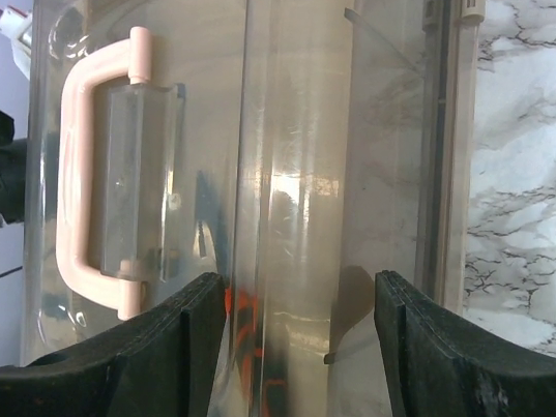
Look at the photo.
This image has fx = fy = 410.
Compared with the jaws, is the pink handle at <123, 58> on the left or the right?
left
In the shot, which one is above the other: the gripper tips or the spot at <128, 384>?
The gripper tips
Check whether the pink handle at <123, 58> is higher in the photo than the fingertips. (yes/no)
Yes
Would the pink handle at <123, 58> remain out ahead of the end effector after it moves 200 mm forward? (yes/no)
No
